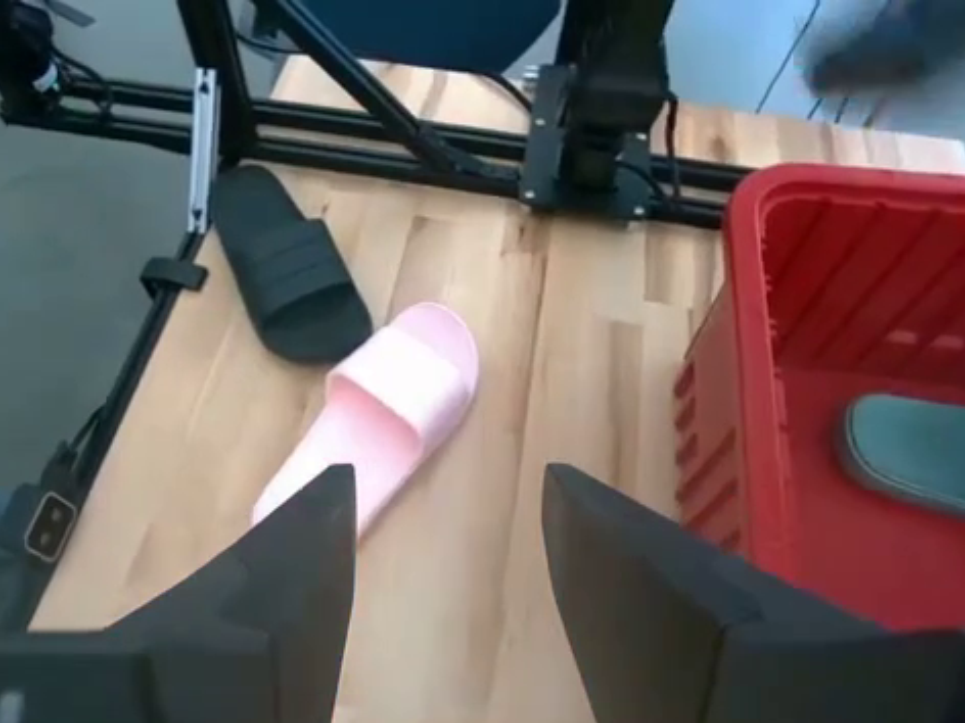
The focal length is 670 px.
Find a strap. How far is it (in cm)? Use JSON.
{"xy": [289, 268], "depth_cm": 58.2}
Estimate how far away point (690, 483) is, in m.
0.481
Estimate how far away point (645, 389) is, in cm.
57.8
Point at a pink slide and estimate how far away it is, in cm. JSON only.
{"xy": [397, 397], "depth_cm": 51.4}
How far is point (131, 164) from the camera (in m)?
1.931
